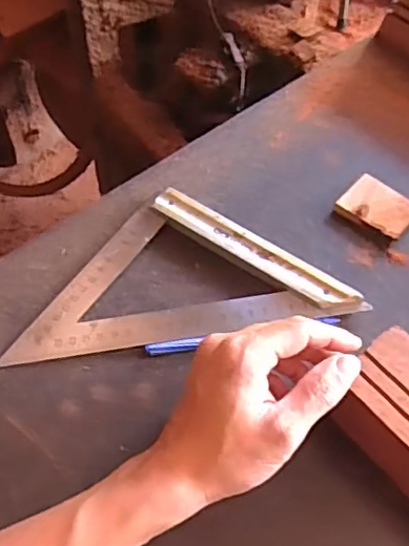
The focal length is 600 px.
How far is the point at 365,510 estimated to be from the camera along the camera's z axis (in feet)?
1.200

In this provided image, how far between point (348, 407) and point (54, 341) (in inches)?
8.12

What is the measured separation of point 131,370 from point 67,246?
0.119m

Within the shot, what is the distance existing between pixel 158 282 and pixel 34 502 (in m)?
0.177

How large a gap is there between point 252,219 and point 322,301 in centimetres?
9.7

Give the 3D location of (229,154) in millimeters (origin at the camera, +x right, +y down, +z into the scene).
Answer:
(22, -103, 531)

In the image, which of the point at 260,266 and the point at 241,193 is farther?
the point at 241,193

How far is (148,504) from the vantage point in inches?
12.63

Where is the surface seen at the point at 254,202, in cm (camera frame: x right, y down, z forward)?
(4.2, -5.9, 50.5)

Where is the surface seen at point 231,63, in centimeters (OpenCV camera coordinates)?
(3.0, -23.0, 67.4)

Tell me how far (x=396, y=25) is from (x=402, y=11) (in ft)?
0.045

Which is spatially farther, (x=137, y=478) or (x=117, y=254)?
(x=117, y=254)

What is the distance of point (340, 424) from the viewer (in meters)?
0.389

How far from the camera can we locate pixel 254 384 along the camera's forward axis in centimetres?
34.1

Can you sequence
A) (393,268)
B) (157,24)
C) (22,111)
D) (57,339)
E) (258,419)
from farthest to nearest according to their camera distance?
1. (22,111)
2. (157,24)
3. (393,268)
4. (57,339)
5. (258,419)

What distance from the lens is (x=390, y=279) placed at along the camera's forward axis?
46.6 centimetres

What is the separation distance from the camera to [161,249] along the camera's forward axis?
472mm

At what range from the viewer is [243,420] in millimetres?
330

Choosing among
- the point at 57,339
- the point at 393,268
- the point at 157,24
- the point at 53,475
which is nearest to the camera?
the point at 53,475

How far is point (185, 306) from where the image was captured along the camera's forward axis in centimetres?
45.0

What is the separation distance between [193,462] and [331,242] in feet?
0.747

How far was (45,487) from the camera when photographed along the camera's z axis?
0.379 m

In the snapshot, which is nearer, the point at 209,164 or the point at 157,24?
the point at 209,164
